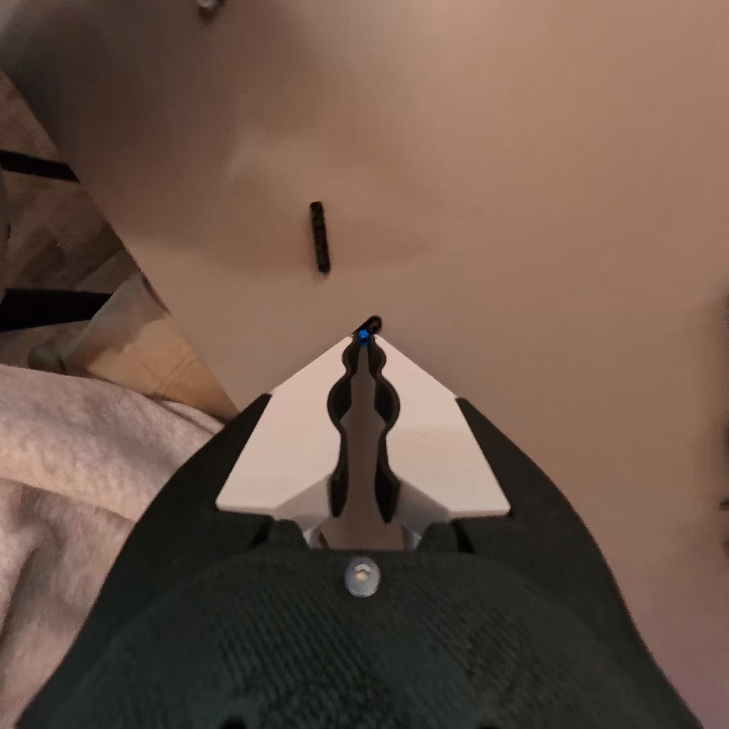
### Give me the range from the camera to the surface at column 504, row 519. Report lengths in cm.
Around 6.2cm

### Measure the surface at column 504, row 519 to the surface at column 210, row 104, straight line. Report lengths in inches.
Around 7.7in

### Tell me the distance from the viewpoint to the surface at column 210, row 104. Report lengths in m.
Around 0.139m

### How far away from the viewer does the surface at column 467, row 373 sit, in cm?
Around 16.1cm

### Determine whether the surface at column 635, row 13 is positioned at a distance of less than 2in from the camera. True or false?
False

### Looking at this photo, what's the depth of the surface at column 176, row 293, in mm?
Around 177mm

